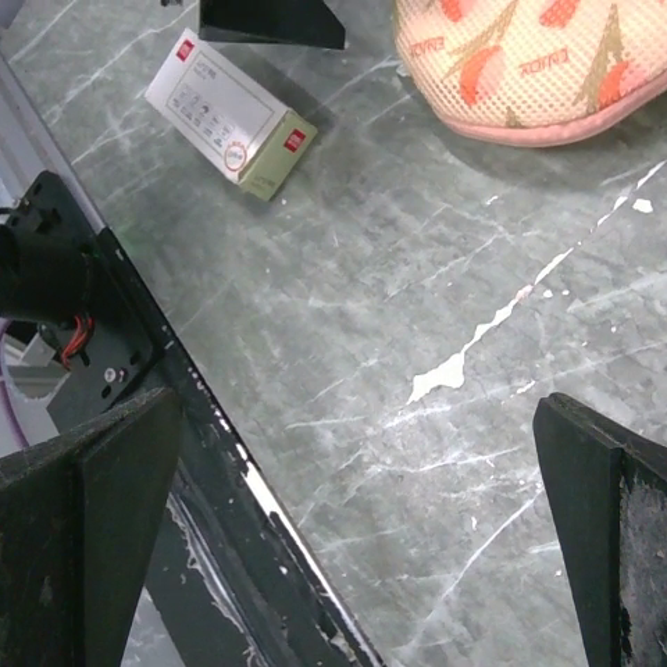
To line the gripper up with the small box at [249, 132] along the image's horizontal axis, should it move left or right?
Left.

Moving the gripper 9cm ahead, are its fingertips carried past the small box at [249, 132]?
Nope.

